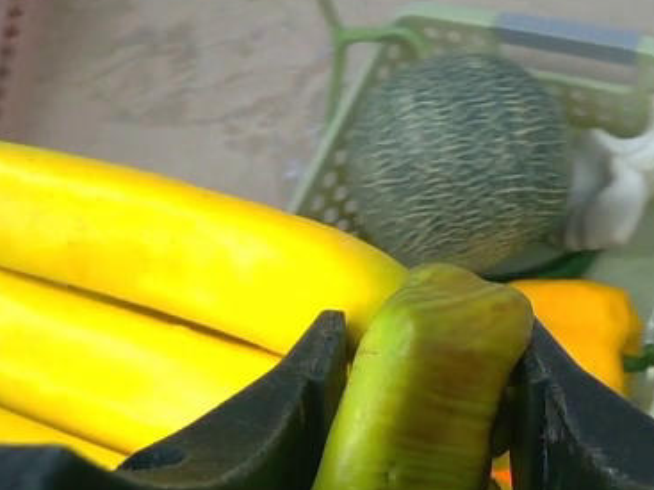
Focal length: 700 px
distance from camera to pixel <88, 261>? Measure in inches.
7.0 in
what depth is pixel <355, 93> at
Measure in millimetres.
395 mm
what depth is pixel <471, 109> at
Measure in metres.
0.314 m
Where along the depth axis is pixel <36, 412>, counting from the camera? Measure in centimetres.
17.5 cm
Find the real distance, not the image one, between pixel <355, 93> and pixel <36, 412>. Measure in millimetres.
266 mm
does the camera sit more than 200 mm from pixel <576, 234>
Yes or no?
yes
